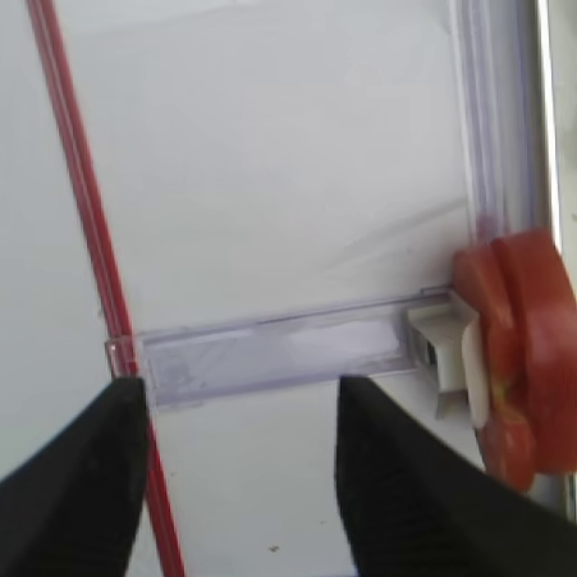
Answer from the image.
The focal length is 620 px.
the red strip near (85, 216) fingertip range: 17.2 cm
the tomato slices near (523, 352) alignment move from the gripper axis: 9.4 cm to the right and 2.9 cm down
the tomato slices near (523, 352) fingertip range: 12.7 cm
